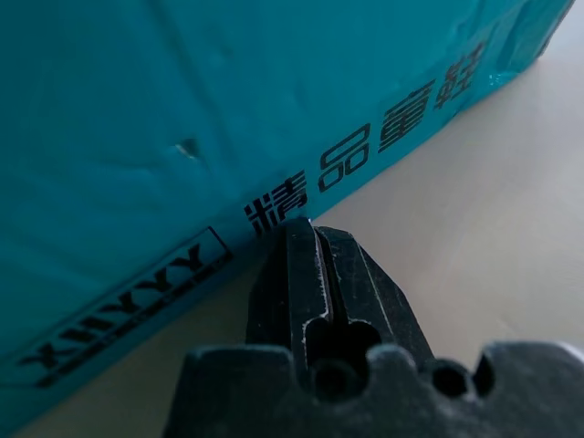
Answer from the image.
Point <48, 188> sits 59 mm from the camera.
Of point <453, 211> and point <131, 197>, the shallower in depth is point <131, 197>.
The estimated depth of point <534, 285> from the camera is 98 mm.
In camera coordinates, point <543, 39> has a depth of 126 mm.
